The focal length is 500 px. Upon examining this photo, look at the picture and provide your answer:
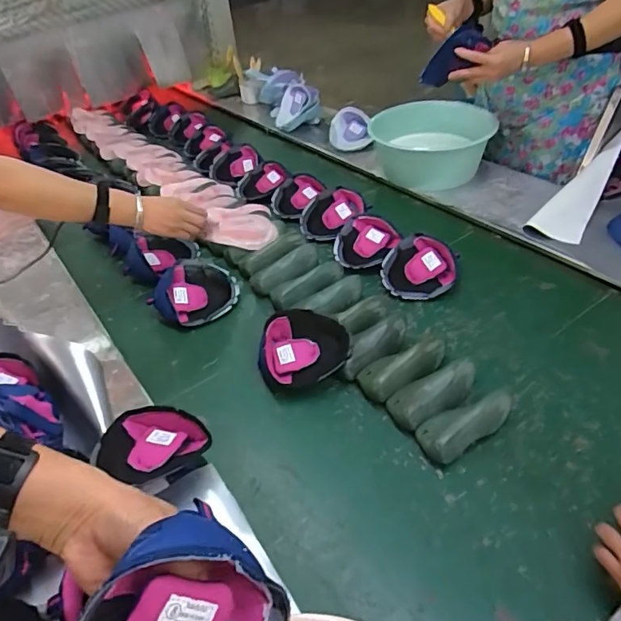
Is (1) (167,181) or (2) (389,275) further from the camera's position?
(1) (167,181)

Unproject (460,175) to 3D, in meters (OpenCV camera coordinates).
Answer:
(0.371, -0.333, 1.225)

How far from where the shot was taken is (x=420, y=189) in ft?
4.171

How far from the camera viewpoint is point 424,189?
49.88 inches

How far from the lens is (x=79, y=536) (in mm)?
336

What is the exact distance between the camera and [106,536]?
333 millimetres

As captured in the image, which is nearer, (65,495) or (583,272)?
(65,495)

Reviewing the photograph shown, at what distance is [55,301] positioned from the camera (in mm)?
1042

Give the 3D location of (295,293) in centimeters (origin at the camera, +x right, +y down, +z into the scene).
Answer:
(-3.0, -3.3, 97.5)

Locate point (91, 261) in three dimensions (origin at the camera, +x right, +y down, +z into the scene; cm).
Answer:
(-52.6, -11.7, 118.7)

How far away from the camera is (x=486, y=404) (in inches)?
27.43

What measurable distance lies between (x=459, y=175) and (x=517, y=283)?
0.361 m

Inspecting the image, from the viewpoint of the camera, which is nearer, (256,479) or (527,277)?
(256,479)

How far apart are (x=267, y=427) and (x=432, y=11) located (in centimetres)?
100.9

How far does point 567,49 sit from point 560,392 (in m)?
0.737

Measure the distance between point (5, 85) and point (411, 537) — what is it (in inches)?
80.30

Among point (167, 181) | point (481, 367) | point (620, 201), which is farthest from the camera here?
point (167, 181)

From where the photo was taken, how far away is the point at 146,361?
0.914 meters

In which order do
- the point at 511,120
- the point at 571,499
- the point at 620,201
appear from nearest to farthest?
the point at 571,499, the point at 620,201, the point at 511,120

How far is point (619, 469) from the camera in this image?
667 millimetres

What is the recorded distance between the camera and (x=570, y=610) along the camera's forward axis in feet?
1.760

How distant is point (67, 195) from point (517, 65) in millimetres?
957

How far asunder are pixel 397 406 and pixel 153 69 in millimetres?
1971
